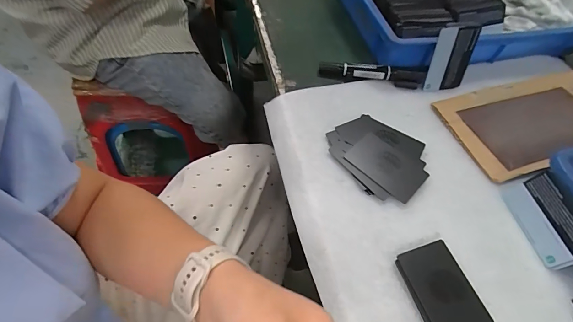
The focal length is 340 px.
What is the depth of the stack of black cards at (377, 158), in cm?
39.4
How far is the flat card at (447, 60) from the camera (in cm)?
45.1
